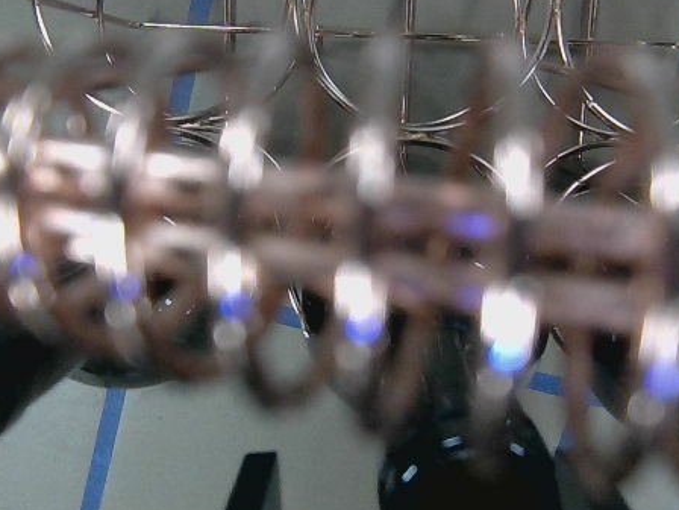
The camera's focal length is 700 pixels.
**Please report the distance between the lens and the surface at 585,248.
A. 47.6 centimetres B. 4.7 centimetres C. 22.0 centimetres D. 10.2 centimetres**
D

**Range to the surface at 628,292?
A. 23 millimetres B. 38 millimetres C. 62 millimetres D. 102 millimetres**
D

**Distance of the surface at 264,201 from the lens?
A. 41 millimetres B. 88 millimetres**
B

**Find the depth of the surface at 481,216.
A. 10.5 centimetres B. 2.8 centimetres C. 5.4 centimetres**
A

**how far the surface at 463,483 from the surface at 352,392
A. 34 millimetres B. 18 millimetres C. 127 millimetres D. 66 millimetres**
A

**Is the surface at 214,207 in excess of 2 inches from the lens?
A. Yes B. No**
A

